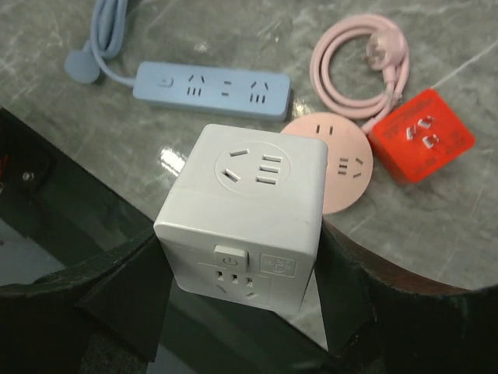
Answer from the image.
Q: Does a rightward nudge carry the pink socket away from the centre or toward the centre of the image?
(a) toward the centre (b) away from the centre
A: b
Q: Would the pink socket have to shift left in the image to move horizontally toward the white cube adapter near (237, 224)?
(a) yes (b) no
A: a
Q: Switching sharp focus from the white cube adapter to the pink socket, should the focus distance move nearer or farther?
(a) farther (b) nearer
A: a
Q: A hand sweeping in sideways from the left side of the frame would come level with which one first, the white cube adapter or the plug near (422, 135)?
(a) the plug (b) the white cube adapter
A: b
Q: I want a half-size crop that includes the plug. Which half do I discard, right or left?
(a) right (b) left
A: b
